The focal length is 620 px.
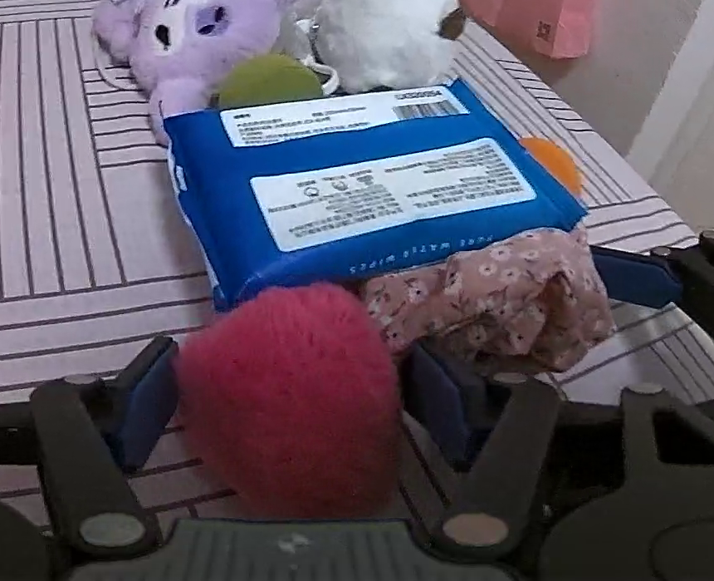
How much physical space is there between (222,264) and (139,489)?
2.54 inches

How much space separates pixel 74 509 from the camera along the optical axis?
2.59 inches

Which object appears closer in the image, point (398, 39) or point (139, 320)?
point (139, 320)

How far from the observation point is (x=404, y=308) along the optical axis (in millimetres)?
170

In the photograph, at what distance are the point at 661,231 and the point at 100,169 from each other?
268mm

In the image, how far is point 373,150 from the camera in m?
0.202

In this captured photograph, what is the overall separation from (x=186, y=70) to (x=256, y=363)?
0.163 m

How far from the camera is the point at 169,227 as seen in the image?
0.210 meters

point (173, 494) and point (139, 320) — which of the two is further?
point (139, 320)

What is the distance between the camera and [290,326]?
126mm

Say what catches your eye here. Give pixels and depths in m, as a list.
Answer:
- striped bed [9,158]: 0.211 m
- purple plush [193,17]: 0.239 m
- white plush [382,17]: 0.265 m
- red fuzzy ball [291,399]: 0.122 m

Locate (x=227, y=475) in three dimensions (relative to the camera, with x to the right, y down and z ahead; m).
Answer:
(-0.029, 0.043, 0.136)

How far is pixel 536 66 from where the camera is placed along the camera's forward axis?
97.7 cm

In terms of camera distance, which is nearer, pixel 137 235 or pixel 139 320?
pixel 139 320

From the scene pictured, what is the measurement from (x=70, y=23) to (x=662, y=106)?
80.3 centimetres

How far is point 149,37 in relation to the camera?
244mm

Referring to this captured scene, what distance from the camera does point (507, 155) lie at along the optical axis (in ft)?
0.694

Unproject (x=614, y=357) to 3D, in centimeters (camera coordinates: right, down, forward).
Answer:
(9.9, 2.8, 22.3)
